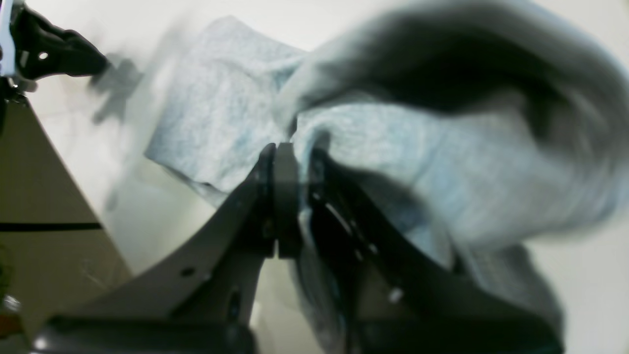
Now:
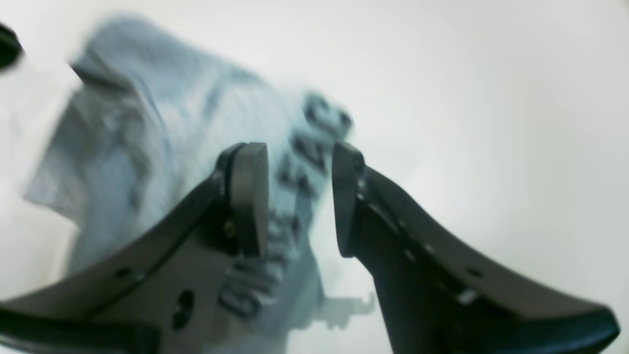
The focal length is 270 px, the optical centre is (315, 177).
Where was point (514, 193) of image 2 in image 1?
out of view
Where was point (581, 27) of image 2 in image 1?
out of view
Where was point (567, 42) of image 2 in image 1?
out of view
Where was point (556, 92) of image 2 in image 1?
out of view
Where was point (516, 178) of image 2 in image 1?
out of view
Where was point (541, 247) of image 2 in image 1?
out of view
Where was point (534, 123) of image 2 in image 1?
out of view
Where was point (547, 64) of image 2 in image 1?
out of view
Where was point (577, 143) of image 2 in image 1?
out of view
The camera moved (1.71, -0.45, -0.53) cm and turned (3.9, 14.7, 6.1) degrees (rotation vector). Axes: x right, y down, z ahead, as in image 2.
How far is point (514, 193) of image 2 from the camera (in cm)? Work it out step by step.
Match in image 1: out of view, so can't triangulate
Depth ≈ 23.4 cm
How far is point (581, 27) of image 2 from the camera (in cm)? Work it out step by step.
Match in image 1: out of view, so can't triangulate
Depth ≈ 24.8 cm
